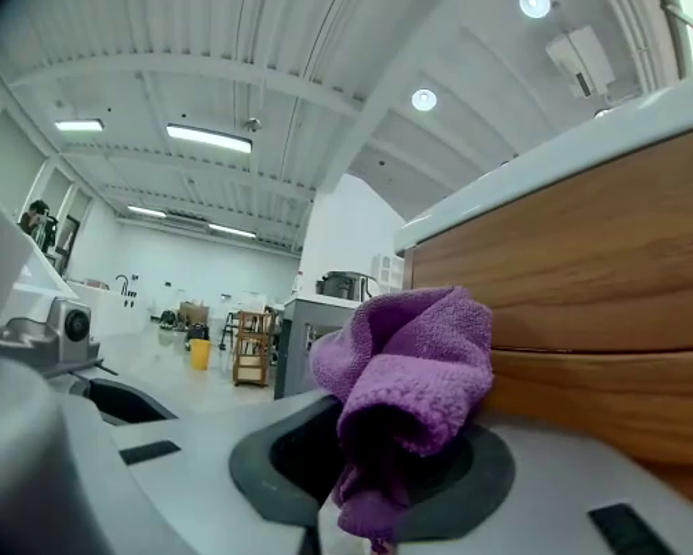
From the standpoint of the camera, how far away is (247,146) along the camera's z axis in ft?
7.635

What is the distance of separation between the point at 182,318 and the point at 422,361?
617.0 centimetres

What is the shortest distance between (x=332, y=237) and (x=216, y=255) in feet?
11.859

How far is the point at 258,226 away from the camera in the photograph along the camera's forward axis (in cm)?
507.5

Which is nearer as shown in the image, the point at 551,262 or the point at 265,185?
the point at 551,262

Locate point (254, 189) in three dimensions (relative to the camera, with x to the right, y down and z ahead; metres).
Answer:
(-1.873, -1.758, 3.902)

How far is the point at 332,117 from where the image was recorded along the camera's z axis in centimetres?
221.5

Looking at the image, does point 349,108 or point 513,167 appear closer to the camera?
point 513,167

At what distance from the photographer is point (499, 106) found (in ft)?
9.366

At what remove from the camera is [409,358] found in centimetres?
7.3

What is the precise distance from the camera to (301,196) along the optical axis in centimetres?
372.3

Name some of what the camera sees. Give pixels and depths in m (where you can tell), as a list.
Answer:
- wood panel (645,300)
- cloth (404,372): 0.065 m

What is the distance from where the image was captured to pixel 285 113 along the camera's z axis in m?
2.182

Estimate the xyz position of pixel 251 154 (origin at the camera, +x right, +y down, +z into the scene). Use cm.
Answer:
(-154.1, -193.2, 294.8)

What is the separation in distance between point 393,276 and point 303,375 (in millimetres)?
3552

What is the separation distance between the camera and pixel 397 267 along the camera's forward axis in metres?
4.153

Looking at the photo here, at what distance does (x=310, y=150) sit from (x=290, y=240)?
9.150ft

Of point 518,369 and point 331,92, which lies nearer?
point 518,369
